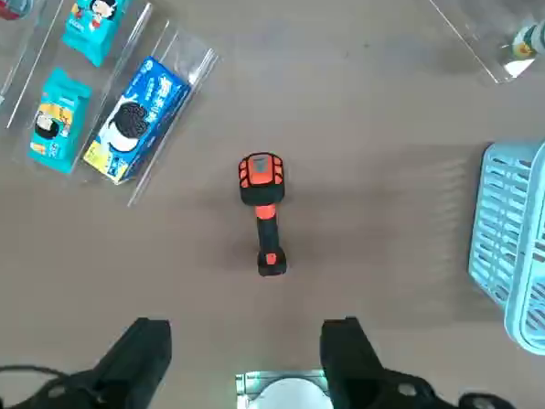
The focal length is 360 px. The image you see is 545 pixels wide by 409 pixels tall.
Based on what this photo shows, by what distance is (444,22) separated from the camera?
0.556 m

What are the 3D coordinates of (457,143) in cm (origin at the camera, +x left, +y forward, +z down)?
(-31.5, 60.3, -10.4)

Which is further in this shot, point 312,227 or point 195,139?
point 312,227

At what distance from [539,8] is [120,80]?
25.52 inches

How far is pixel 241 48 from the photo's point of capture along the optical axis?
22.00 inches

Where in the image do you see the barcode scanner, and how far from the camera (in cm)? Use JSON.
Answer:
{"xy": [263, 209], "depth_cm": 54.5}

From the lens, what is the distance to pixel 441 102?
58.6 cm

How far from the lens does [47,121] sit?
1.493 feet

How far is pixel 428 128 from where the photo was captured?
23.44 inches

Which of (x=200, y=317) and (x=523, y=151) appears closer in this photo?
(x=523, y=151)

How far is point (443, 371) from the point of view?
71.7 centimetres

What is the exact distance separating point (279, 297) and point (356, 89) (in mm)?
394

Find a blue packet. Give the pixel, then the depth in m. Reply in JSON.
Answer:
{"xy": [136, 118], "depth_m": 0.498}

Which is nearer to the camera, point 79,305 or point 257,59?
point 257,59

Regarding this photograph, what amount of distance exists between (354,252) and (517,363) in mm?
431

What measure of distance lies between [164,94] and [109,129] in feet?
0.309

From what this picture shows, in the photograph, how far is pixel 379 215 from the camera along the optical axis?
0.631 meters

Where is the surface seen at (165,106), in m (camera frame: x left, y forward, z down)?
(0.149, 0.496, -0.137)

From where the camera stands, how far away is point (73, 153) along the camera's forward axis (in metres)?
0.488

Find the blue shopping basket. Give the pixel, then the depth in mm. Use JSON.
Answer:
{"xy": [519, 246], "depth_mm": 473}
